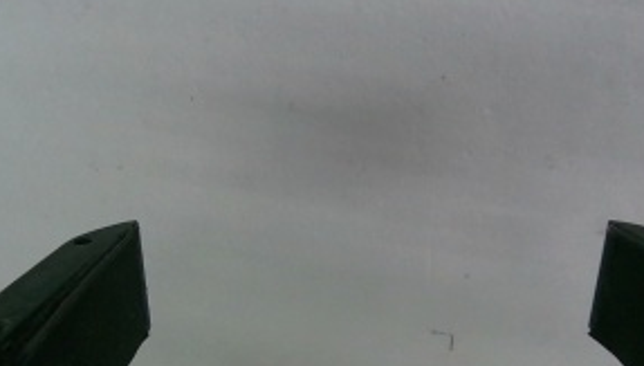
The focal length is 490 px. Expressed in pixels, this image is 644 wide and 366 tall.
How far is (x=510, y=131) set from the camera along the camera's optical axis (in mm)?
130

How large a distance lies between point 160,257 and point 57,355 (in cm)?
9.5

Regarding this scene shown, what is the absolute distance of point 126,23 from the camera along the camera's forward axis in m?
0.14

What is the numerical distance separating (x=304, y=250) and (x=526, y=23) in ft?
0.28

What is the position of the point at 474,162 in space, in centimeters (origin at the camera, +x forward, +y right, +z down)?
(13.3, 4.1, -0.5)

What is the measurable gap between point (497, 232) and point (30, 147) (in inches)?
5.78

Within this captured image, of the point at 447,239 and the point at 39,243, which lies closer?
the point at 447,239

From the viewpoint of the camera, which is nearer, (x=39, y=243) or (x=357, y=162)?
(x=357, y=162)

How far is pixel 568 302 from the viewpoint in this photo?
0.442 ft

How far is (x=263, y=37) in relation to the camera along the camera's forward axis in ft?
0.45

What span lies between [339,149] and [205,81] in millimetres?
44

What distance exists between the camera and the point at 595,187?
0.13 m

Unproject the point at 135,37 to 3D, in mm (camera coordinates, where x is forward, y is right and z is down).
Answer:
(144, -54, -42)

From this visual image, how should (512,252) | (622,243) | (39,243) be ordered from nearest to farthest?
(622,243) → (512,252) → (39,243)

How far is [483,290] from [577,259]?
2.6 cm

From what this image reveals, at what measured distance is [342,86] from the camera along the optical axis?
5.34 inches

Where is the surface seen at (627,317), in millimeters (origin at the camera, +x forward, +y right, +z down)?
(82, 53, 23)

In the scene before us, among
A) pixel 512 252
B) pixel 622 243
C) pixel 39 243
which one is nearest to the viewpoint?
pixel 622 243

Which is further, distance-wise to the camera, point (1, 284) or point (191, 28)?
point (1, 284)

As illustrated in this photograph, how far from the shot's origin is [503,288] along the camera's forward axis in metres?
0.14

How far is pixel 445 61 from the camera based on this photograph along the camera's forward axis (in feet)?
0.42

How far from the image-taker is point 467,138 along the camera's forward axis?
0.13 metres

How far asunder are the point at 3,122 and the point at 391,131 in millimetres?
124
